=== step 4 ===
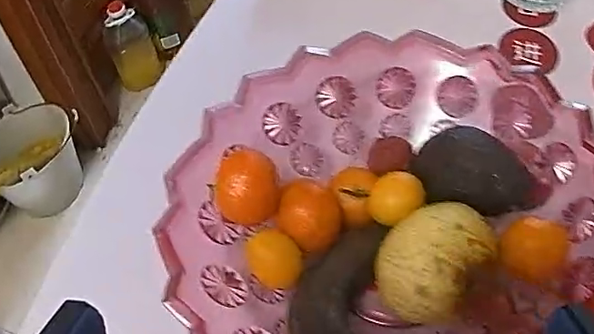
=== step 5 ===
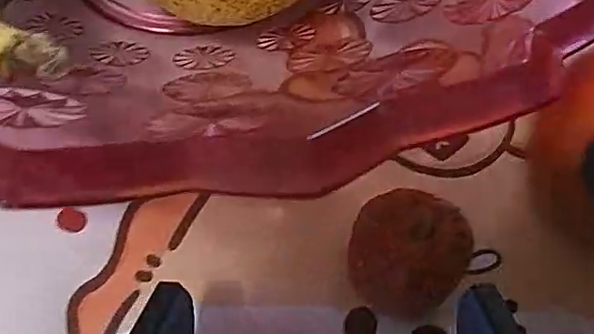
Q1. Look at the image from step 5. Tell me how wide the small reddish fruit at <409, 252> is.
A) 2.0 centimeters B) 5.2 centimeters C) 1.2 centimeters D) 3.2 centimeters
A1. D

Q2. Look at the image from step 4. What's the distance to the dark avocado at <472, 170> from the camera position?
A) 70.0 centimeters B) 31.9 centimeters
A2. B

